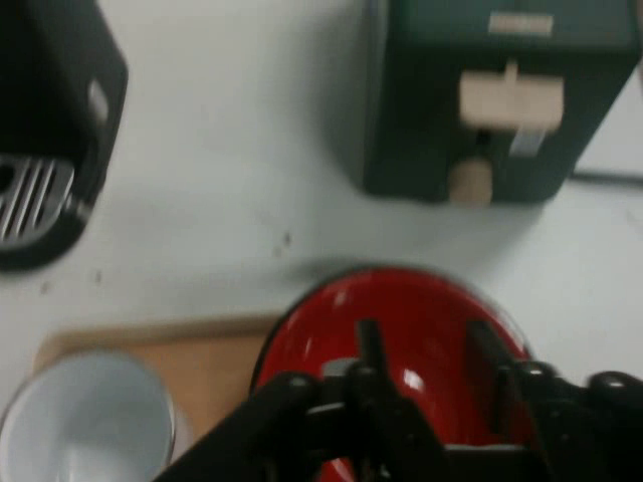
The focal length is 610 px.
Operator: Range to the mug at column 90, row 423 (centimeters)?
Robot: About 34.8 cm
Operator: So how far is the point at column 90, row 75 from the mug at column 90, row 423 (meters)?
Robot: About 0.232 m
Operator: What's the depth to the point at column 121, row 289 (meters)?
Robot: About 0.423 m
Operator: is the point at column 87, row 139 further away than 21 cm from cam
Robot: Yes
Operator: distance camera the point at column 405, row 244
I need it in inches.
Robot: About 17.1 in
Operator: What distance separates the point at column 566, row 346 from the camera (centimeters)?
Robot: About 40.1 cm
